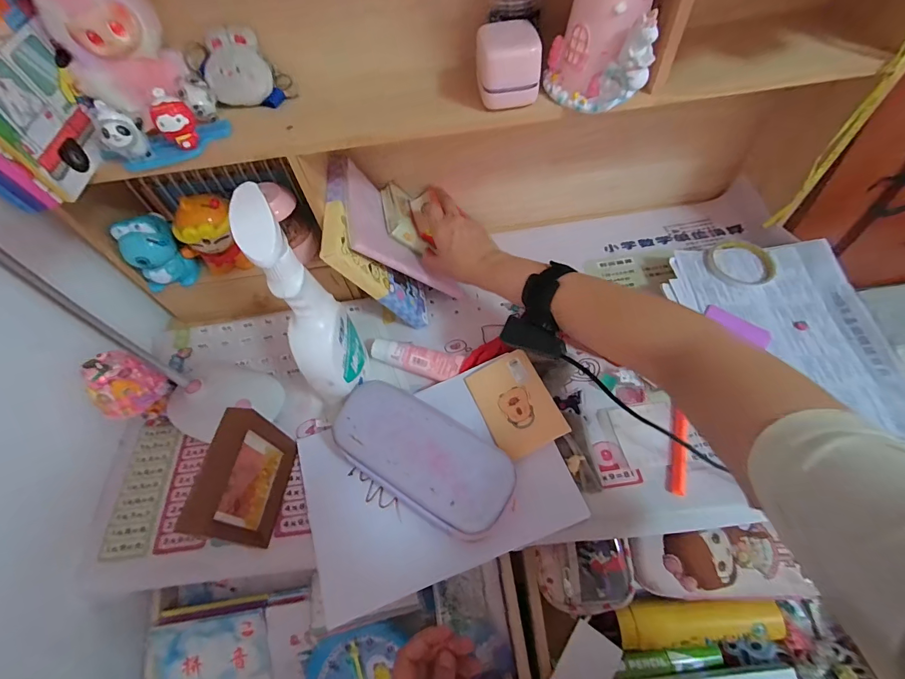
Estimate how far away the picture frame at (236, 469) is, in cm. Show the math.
Edges: (254, 410), (210, 538)
Physical size: about 14.6 cm
Size in pixels = sqrt((254 - 210)^2 + (538 - 410)^2) = 135 px
Focal length: about 390 px
Depth = focal length * physical size / size in pixels = 390 * 14.6 / 135 = 42.2 cm
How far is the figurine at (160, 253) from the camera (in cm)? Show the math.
Edges: (136, 216), (186, 286)
Physical size: about 11.7 cm
Size in pixels = sqrt((186 - 136)^2 + (286 - 216)^2) = 86 px
Depth = focal length * physical size / size in pixels = 390 * 11.7 / 86 = 53.1 cm
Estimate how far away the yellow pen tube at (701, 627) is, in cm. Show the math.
Edges: (619, 628), (783, 615)
Physical size: about 18.4 cm
Size in pixels = sqrt((783 - 619)^2 + (628 - 615)^2) = 165 px
Depth = focal length * physical size / size in pixels = 390 * 18.4 / 165 = 43.5 cm
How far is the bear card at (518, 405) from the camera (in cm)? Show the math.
Edges: (490, 361), (540, 448)
Physical size: about 12.3 cm
Size in pixels = sqrt((540 - 490)^2 + (448 - 361)^2) = 100 px
Depth = focal length * physical size / size in pixels = 390 * 12.3 / 100 = 48.0 cm
